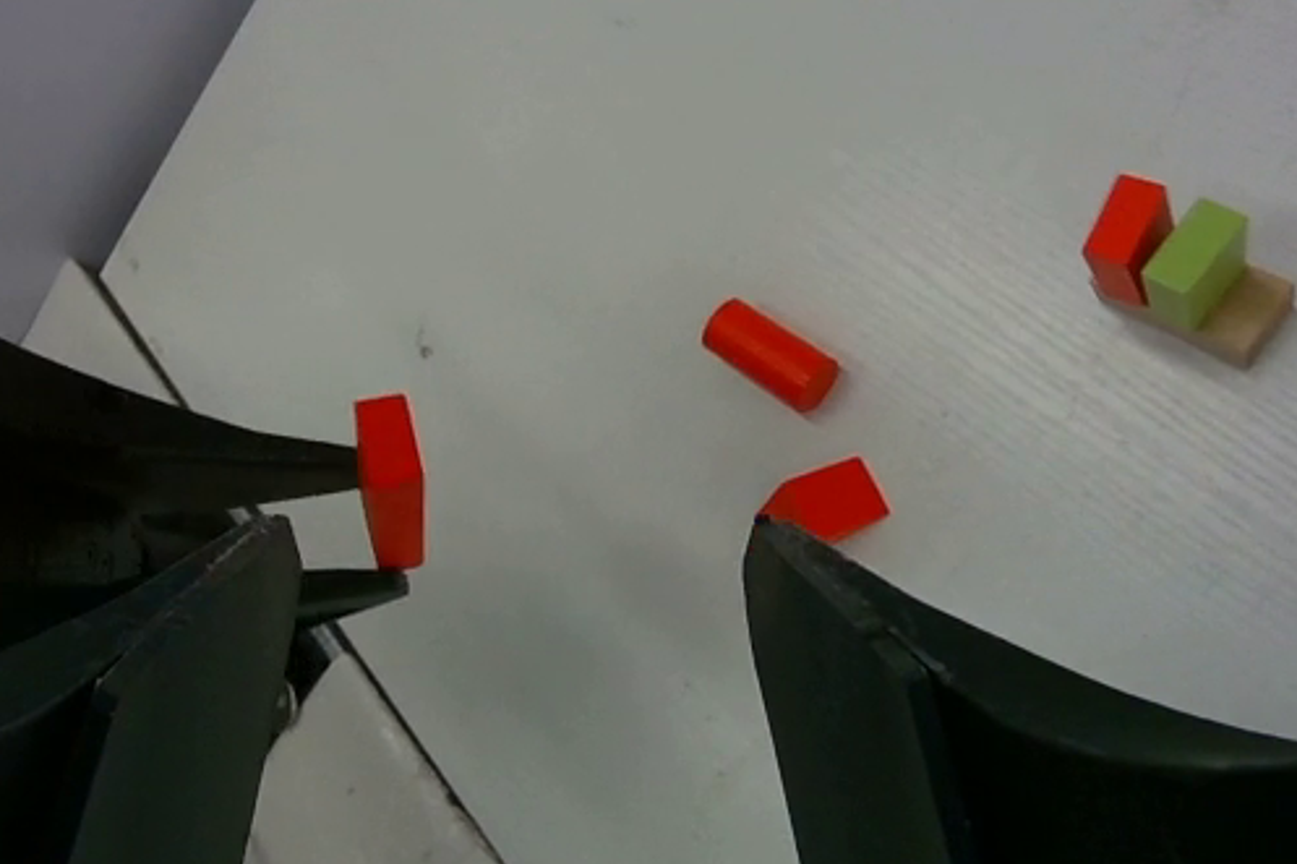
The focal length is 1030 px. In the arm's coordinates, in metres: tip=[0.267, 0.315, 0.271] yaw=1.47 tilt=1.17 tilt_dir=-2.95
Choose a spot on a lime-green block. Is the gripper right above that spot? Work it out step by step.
Lime-green block: at (1193, 267)
Spot straight below the gripper: (956, 590)
Gap right in the image: about 0.085 m
Gap up in the image: about 0.081 m
Image right, in the arm's axes = (cos(yaw), sin(yaw)) = (cos(1.47), sin(1.47)) = (0.101, 0.995)
Image up, in the arm's axes = (-sin(yaw), cos(yaw)) = (-0.995, 0.101)
Move = gap right * image right + gap up * image up = 0.085 * (0.101, 0.995) + 0.081 * (-0.995, 0.101) = (-0.072, 0.093) m
Goal = tip + move = (0.267, 0.315) + (-0.072, 0.093) = (0.195, 0.408) m
Length of the move = sqrt((-0.072)^2 + 0.093^2) = 0.118 m
Lined up (within 0.02 m)? 0.118 >= 0.02, so no
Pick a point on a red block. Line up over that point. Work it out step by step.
Red block: at (1136, 217)
Spot straight below the gripper: (956, 590)
Gap right in the image: about 0.074 m
Gap up in the image: about 0.098 m
Image right, in the arm's axes = (cos(yaw), sin(yaw)) = (cos(1.47), sin(1.47)) = (0.101, 0.995)
Image up, in the arm's axes = (-sin(yaw), cos(yaw)) = (-0.995, 0.101)
Move = gap right * image right + gap up * image up = 0.074 * (0.101, 0.995) + 0.098 * (-0.995, 0.101) = (-0.090, 0.084) m
Goal = tip + move = (0.267, 0.315) + (-0.090, 0.084) = (0.177, 0.399) m
Length of the move = sqrt((-0.090)^2 + 0.084^2) = 0.123 m
Lined up already (within 0.02 m)? 0.123 >= 0.02, so no
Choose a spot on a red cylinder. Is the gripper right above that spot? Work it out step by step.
Red cylinder: at (781, 361)
Spot straight below the gripper: (956, 590)
Gap right in the image: about -0.050 m
Gap up in the image: about 0.086 m
Image right, in the arm's axes = (cos(yaw), sin(yaw)) = (cos(1.47), sin(1.47)) = (0.101, 0.995)
Image up, in the arm's axes = (-sin(yaw), cos(yaw)) = (-0.995, 0.101)
Move = gap right * image right + gap up * image up = -0.050 * (0.101, 0.995) + 0.086 * (-0.995, 0.101) = (-0.091, -0.041) m
Goal = tip + move = (0.267, 0.315) + (-0.091, -0.041) = (0.176, 0.274) m
Length of the move = sqrt((-0.091)^2 + (-0.041)^2) = 0.100 m
Lined up (within 0.02 m)? 0.100 >= 0.02, so no
